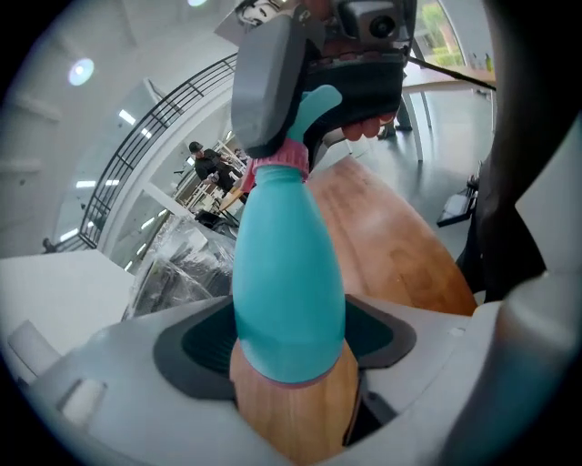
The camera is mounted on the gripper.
Question: Distance, the pink collar at <277, 157> to the teal spray bottle at <286, 265>?
Answer: 4.8 cm.

Question: Which sits closer to the camera, the point at <398, 253> or the pink collar at <277, 157>, in this frame?
Answer: The pink collar at <277, 157>.

Question: When you look at this picture and think about how far things are from the camera, which would you say is nearer, the point at <183, 198> or the teal spray bottle at <286, 265>?
Answer: The teal spray bottle at <286, 265>.

Question: Is the camera more than 10 cm away from the point at <254, 236>?
Answer: No.

Question: In terms of distance from the camera, does the point at <375, 197> exceed the point at <195, 334>?
Answer: Yes.

Question: Work out how far the point at <397, 273> is from the camera's viewpoint.
Answer: 19.3 cm.

Question: How far off is the point at <195, 334> from the point at <397, 273>?
Answer: 27.0 cm.

